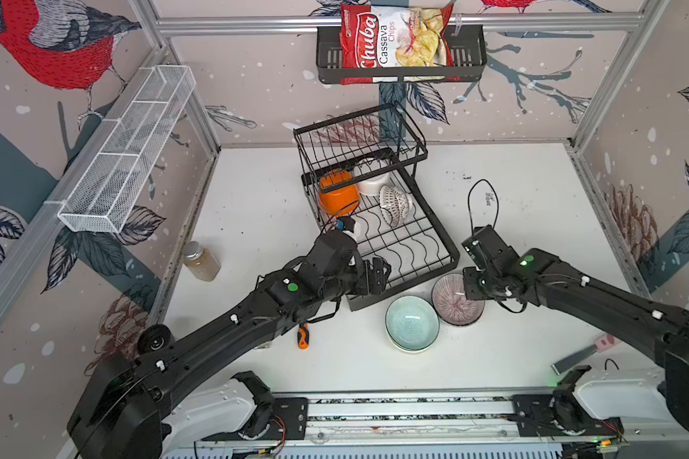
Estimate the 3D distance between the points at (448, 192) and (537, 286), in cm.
55.1
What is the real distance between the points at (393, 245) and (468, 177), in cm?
33.5
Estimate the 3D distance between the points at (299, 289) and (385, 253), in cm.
40.9
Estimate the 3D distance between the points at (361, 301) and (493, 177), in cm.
55.1
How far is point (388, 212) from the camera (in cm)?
104.2
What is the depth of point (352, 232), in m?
0.739
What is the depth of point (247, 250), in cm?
99.1
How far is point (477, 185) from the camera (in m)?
0.705
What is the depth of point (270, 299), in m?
0.551
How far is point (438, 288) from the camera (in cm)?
86.5
